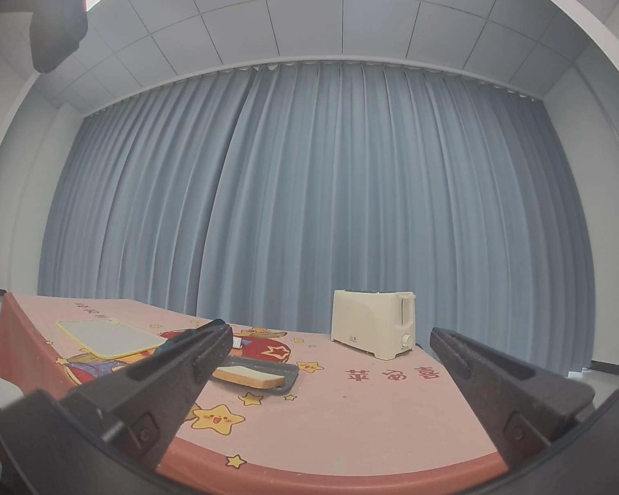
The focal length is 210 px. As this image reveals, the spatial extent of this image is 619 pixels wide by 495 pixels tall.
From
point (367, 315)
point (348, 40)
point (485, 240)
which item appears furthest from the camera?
point (348, 40)

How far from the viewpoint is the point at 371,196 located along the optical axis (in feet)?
4.08

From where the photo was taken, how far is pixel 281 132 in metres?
1.39

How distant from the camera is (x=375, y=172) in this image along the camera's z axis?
126.7cm

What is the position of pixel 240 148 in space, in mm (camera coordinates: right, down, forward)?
(-517, -703, 1413)

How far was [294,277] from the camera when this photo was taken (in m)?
1.22

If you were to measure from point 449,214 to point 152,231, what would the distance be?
212.2 centimetres

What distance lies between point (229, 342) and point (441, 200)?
144.0cm

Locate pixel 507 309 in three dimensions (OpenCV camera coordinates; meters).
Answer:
(1.255, 0.438, 1.000)

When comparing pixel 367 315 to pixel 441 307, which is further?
pixel 441 307

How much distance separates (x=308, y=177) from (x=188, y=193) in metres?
0.88

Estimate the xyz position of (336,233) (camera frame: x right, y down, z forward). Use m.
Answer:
(0.159, -0.081, 1.236)

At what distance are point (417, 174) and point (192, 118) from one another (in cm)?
190.3

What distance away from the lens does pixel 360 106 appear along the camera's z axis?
4.488 ft

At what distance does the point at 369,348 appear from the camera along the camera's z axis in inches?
19.28

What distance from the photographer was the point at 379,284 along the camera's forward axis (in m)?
1.16

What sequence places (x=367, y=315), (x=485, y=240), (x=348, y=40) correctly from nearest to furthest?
(x=367, y=315), (x=485, y=240), (x=348, y=40)

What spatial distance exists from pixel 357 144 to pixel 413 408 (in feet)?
4.72

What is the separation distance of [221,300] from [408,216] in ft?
4.18

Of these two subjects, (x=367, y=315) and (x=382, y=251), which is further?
(x=382, y=251)

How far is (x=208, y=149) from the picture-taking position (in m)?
1.47

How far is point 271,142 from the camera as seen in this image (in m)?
1.42

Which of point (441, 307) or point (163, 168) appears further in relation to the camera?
point (163, 168)
